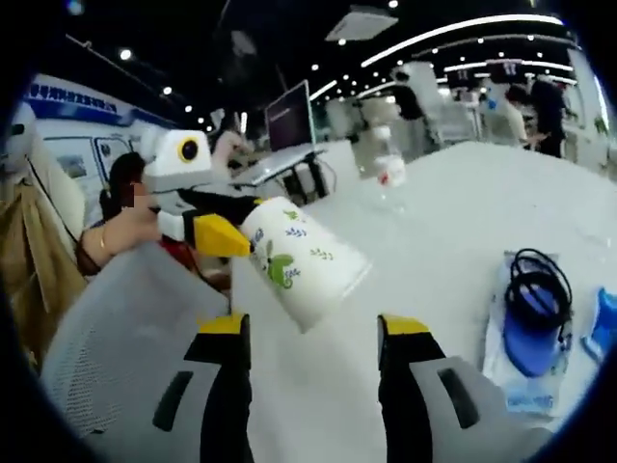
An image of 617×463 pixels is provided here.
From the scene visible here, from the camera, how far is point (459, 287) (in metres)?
0.194

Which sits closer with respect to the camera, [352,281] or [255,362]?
[352,281]

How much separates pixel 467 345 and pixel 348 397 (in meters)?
0.124

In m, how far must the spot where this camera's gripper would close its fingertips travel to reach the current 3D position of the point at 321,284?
0.034

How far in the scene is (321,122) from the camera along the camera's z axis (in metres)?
4.658

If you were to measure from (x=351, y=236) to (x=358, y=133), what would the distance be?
16.094 ft

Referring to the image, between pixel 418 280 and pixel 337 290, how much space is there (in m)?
0.184

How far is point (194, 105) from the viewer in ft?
9.420

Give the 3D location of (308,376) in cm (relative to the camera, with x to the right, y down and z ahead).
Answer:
(-0.4, 15.4, 16.9)

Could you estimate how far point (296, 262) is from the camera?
0.114m

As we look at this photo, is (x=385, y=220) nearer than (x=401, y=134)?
Yes

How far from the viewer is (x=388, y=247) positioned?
316 mm

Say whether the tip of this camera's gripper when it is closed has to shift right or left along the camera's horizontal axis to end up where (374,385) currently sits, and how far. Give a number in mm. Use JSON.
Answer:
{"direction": "right", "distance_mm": 46}

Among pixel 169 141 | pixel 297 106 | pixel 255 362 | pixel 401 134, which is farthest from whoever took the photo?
pixel 401 134

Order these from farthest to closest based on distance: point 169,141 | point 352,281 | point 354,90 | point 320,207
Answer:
point 354,90
point 320,207
point 169,141
point 352,281

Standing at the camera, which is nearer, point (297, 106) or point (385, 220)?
point (385, 220)

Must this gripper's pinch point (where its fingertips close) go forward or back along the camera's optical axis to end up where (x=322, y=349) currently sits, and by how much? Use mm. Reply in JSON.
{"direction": "forward", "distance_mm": 69}

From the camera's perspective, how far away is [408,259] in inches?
10.79

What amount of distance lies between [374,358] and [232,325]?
0.497 feet

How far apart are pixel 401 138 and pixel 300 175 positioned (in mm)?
3153

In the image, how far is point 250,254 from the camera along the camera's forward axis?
131 mm

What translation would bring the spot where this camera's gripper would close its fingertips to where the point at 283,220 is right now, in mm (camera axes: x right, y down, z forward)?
(-30, -60, 1)

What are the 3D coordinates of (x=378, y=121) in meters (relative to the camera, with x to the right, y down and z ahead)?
(1.570, -2.540, 4.252)

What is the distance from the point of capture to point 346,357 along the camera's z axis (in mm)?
179

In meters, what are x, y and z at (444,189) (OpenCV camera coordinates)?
(0.323, -0.092, 0.419)

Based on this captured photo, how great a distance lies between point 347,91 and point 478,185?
505.6 centimetres

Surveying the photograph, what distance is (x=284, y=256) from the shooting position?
117 mm
